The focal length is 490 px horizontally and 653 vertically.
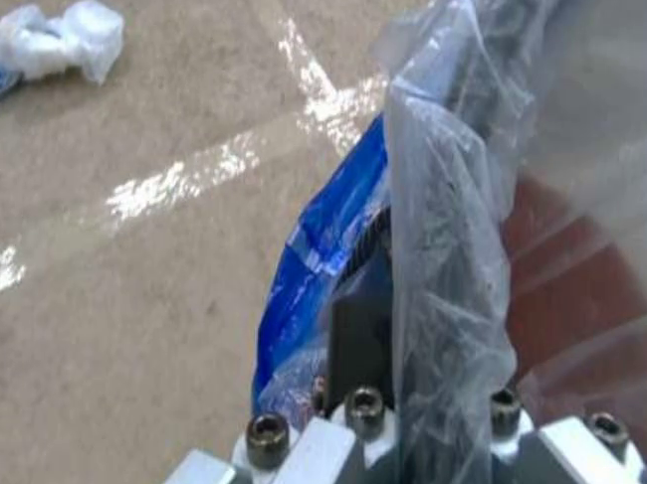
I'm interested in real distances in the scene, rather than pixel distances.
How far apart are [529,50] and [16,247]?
52.7 centimetres

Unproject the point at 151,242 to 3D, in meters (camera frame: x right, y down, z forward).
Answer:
(-0.178, 0.001, 0.527)

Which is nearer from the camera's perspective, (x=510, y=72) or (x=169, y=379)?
(x=510, y=72)

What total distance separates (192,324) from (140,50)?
0.991 feet

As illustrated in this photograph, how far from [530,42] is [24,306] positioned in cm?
50.0

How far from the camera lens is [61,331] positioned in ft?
1.545

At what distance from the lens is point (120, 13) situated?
665mm

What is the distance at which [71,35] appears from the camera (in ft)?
1.916

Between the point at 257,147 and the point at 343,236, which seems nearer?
the point at 343,236

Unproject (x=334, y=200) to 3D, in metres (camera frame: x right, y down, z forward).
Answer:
(0.004, -0.009, 0.138)

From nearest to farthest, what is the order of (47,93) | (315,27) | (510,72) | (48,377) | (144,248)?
1. (510,72)
2. (48,377)
3. (144,248)
4. (47,93)
5. (315,27)

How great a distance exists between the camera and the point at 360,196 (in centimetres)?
13.5

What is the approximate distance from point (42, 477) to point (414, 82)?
17.19 inches

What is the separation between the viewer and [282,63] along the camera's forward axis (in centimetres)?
67.2

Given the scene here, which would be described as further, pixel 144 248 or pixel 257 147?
pixel 257 147

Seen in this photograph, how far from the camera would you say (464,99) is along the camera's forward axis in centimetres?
10.5

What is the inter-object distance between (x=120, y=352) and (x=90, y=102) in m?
0.248

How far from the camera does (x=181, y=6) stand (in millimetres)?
690

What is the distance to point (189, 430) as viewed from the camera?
1.464 feet

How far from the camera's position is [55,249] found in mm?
506

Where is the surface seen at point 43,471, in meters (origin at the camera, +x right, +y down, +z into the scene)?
(-0.235, 0.146, 0.417)

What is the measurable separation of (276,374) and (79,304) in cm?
41.7

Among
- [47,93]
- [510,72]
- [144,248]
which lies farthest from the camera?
[47,93]
